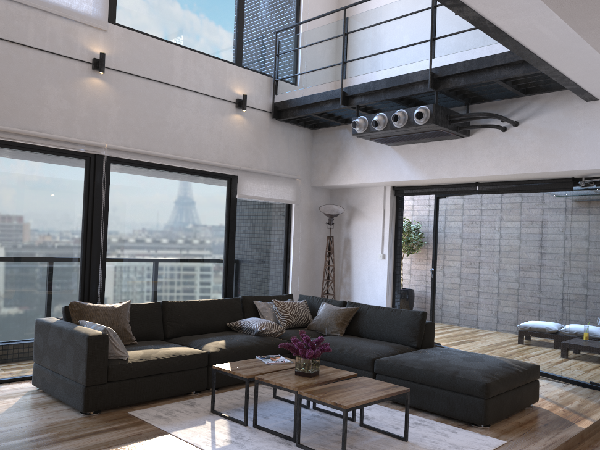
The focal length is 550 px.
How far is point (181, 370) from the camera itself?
4.39 meters

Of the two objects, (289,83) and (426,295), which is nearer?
(289,83)

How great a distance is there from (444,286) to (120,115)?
446cm

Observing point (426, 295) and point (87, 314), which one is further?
point (426, 295)

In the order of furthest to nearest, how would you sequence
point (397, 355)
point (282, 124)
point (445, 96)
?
point (282, 124) > point (445, 96) > point (397, 355)

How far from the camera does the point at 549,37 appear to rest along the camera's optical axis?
11.6 feet

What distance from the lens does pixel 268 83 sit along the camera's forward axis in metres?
6.69

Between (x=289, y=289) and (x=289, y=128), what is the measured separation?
2.05 m

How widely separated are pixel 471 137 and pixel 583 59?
1827 mm

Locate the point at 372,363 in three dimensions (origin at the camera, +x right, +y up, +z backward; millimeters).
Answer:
(614, -1176, -4610)

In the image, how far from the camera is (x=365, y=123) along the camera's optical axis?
18.8 ft

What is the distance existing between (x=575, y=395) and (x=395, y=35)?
3.84 m

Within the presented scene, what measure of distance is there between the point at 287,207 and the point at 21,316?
3.38m

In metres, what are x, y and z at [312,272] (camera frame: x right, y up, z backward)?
(0.17, -0.63, -7.28)

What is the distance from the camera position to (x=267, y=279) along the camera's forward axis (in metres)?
6.81

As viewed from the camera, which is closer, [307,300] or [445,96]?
[445,96]

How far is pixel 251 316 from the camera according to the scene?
5.82m

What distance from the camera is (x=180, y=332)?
5.15 m

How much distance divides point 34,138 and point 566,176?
493cm

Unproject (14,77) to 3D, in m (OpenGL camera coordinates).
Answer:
(-2.40, 1.24, -4.63)

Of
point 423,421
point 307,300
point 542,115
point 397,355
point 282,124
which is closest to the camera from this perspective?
point 423,421

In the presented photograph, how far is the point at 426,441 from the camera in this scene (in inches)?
142

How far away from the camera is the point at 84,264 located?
5.13m
